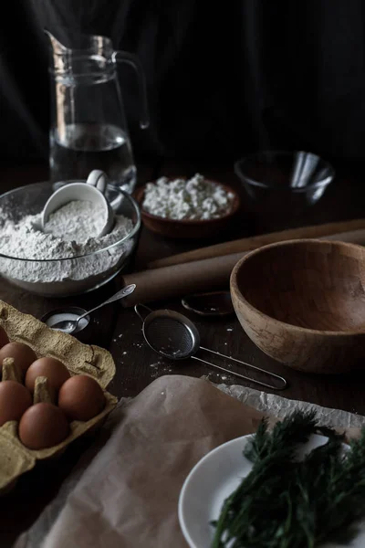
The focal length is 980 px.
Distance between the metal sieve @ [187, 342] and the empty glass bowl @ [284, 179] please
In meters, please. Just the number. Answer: 0.48
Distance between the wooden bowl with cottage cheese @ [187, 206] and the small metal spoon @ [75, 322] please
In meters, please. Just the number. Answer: 0.27
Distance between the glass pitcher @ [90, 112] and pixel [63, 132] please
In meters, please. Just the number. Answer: 0.05
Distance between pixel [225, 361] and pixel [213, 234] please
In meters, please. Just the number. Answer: 0.28
